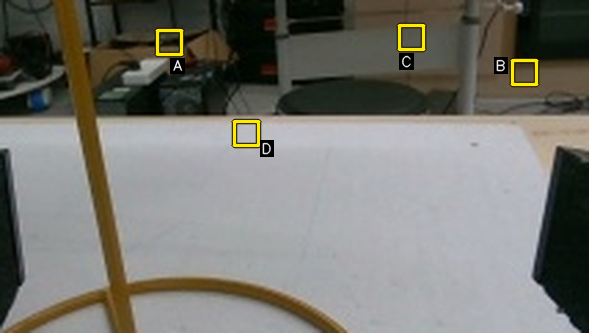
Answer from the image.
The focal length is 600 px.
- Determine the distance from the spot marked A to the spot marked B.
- In the real scene, the spot marked A and the spot marked B are separated by 5.1 ft, point to point.
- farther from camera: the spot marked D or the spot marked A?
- Looking at the spot marked D and the spot marked A, the one further back is the spot marked A.
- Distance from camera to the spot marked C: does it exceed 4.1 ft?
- Yes
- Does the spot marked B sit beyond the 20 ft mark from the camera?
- No
